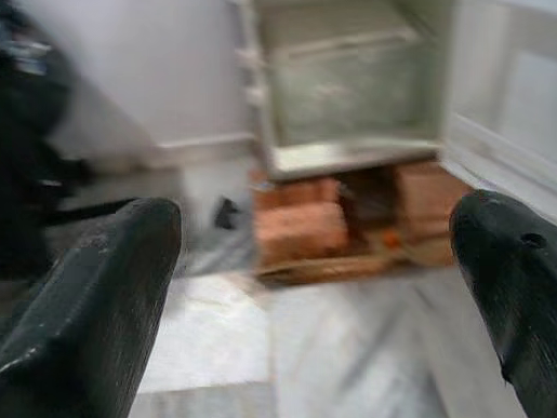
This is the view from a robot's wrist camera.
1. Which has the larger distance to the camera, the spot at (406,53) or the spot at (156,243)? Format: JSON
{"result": "spot at (406,53)"}
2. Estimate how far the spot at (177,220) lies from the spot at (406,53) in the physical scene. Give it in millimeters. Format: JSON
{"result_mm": 920}
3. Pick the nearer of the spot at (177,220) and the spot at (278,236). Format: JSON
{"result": "spot at (177,220)"}
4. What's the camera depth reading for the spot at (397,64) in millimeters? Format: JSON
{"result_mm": 926}
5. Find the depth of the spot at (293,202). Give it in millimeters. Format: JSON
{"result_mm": 1049}
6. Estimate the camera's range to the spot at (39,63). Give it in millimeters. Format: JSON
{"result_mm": 984}
